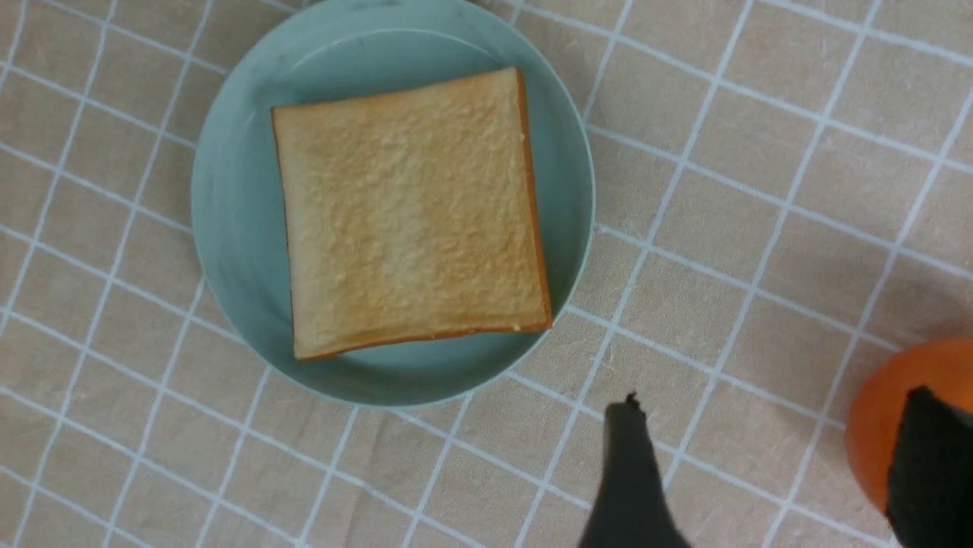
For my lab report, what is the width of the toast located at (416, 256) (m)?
About 0.108 m across.
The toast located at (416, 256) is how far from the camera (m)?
The camera is 0.290 m from the toast located at (416, 256).
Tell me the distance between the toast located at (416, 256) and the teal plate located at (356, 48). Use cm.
Just about 11.8 cm.
